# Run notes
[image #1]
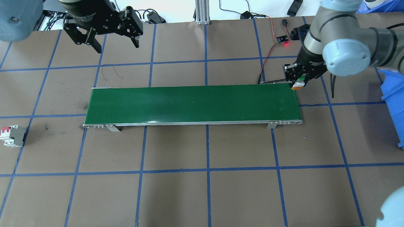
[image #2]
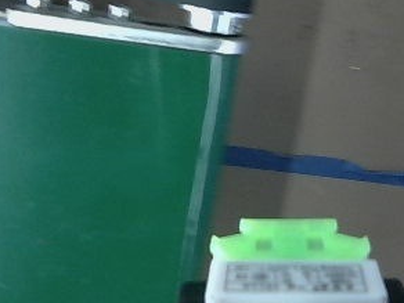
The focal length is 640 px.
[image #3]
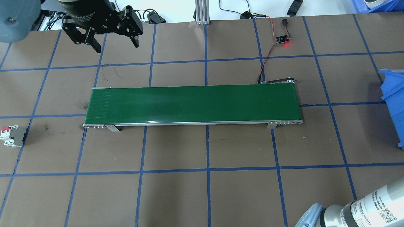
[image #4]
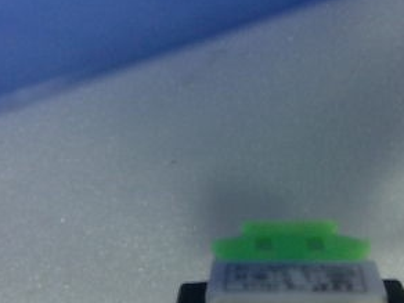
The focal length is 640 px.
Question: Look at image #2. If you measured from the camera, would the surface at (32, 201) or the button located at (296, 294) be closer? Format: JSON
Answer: {"estimate": "button located at (296, 294)"}

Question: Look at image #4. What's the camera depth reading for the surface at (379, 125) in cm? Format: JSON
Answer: {"estimate_cm": 19.6}

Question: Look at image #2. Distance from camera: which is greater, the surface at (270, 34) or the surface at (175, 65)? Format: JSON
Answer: {"estimate": "surface at (270, 34)"}

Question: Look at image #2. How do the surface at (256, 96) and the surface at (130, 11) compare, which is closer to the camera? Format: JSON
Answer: {"estimate": "surface at (130, 11)"}

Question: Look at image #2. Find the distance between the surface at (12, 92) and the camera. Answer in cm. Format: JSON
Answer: {"estimate_cm": 22.8}

